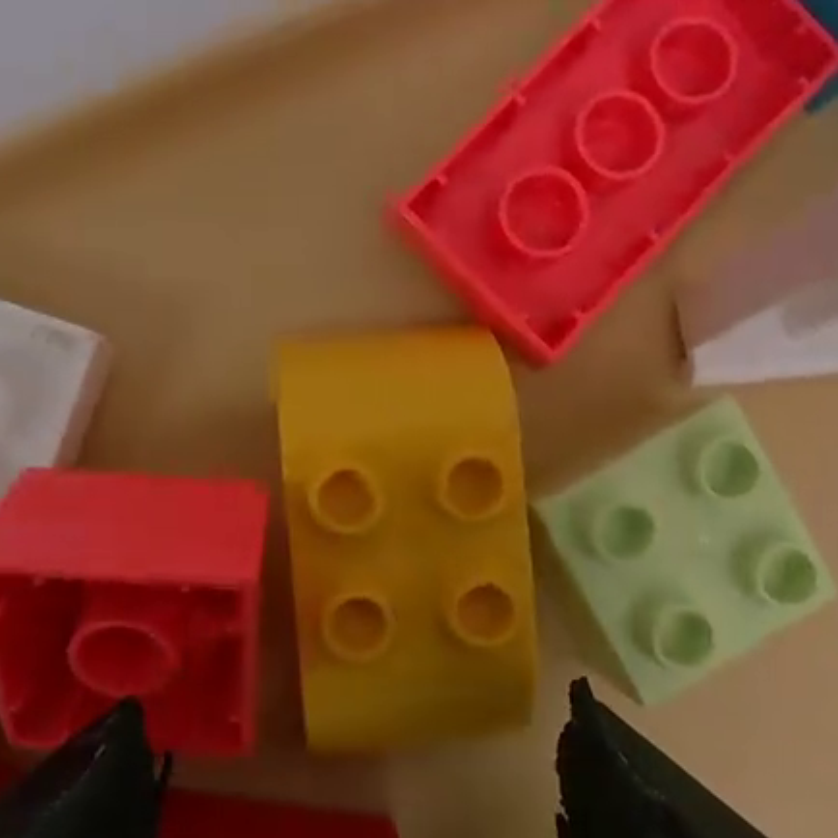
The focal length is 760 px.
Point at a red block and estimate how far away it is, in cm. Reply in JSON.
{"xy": [122, 609], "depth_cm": 8.6}
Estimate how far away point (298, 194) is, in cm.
11.9
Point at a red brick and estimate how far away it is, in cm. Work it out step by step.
Position in the image: (620, 145)
Opposite edges: (539, 61), (694, 213)
Apparent span = √((694 − 539)² + (213 − 61)²) = 217 px
Physical span ≈ 3.1 cm
Distance = focal length × physical span / apparent span = 760 × 3.1 / 217 = 10.9 cm
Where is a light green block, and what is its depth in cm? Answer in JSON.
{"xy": [684, 551], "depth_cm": 10.1}
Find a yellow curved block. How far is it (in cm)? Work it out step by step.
Position in the image: (410, 543)
Opposite edges: (389, 333), (428, 744)
Apparent span = √((428 − 389)² + (744 − 333)²) = 413 px
Physical span ≈ 5.7 cm
Distance = focal length × physical span / apparent span = 760 × 5.7 / 413 = 10.5 cm
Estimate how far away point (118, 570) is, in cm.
8.4
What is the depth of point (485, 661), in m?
0.098
